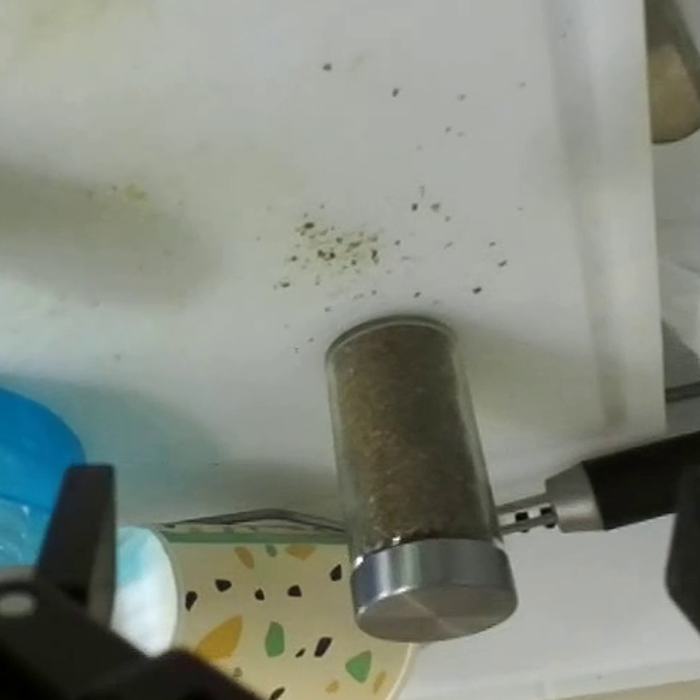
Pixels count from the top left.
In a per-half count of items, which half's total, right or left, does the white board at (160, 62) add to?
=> Left.
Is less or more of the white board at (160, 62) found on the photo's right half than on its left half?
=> Less.
